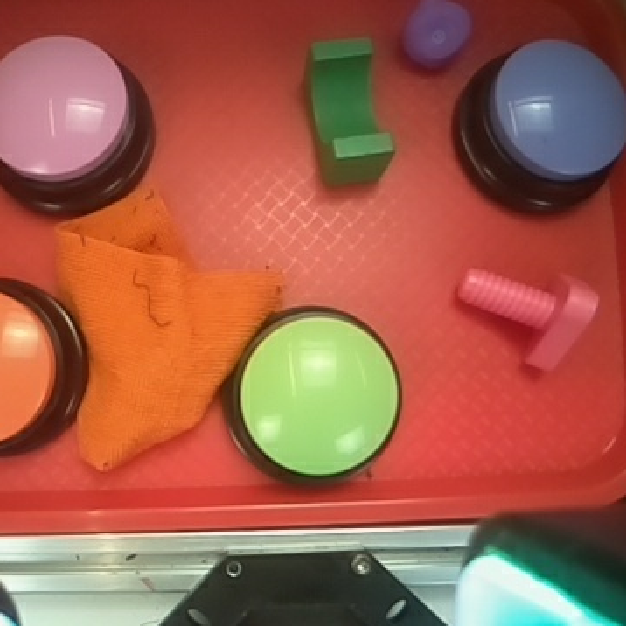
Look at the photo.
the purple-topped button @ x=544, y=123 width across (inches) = 2.8
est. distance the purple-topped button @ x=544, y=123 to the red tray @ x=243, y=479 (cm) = 22.6
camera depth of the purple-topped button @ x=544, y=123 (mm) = 266
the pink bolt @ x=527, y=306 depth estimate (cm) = 27.7
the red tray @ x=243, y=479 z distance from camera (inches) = 11.4
